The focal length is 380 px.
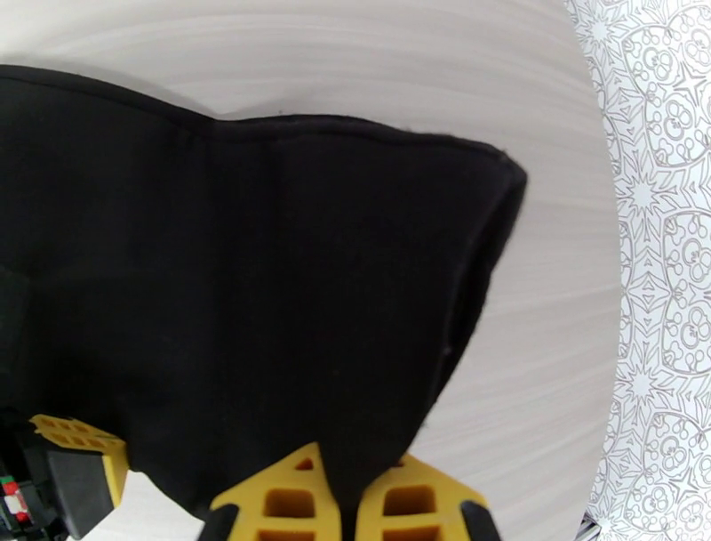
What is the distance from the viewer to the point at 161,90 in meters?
0.179

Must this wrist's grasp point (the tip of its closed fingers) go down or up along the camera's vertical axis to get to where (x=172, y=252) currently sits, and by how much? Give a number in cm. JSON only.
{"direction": "up", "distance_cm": 6.1}

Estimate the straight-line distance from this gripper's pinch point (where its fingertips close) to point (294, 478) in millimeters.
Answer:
25

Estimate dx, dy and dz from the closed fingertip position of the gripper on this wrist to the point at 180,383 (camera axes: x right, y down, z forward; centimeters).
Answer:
(-9.4, 0.9, 9.0)

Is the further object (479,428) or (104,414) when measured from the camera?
(479,428)

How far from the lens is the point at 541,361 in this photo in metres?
0.252

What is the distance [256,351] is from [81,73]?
0.701 ft

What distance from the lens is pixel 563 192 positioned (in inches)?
10.11

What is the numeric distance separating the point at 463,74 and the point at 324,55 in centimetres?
10.1

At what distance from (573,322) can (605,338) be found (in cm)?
5.7

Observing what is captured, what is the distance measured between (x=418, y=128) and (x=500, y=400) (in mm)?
195

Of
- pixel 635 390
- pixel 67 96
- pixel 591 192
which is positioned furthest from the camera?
pixel 635 390

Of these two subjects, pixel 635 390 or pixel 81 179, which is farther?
pixel 635 390

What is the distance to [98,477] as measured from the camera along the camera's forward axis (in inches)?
5.00

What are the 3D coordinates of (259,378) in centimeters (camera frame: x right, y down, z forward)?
(-4.8, 5.4, 18.8)

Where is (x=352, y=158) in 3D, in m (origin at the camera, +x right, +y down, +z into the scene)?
(0.001, -0.064, 0.201)

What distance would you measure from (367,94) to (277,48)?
0.065 m

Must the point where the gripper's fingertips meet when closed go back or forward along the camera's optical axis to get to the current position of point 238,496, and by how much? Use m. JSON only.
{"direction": "back", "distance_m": 0.028}

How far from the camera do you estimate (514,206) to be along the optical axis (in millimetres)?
241

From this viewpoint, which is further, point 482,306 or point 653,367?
point 653,367

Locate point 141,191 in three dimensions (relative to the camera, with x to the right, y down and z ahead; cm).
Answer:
(-11.3, -4.5, 17.5)

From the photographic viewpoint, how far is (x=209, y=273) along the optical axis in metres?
0.186

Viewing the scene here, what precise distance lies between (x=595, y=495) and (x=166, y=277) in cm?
52.3

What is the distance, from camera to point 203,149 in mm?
186

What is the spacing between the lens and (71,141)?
160 mm

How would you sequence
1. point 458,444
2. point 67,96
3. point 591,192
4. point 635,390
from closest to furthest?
point 67,96 < point 458,444 < point 591,192 < point 635,390

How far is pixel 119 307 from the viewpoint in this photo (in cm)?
17.0
